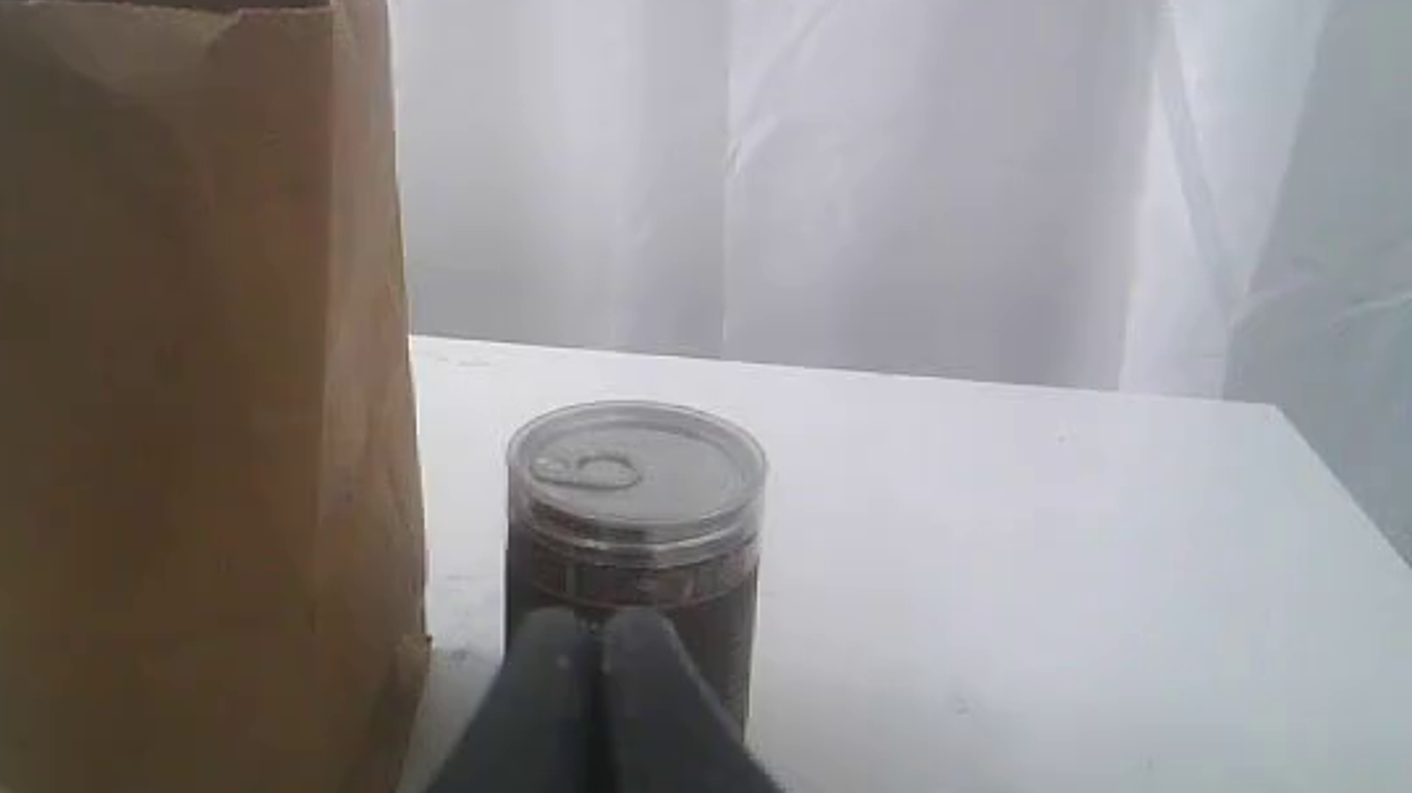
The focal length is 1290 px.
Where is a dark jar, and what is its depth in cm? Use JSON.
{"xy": [632, 543], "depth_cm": 34.3}
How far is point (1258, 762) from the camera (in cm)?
44.3
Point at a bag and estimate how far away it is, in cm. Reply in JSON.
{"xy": [53, 375], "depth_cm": 26.5}
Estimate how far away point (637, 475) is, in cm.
36.9
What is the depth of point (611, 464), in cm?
37.3
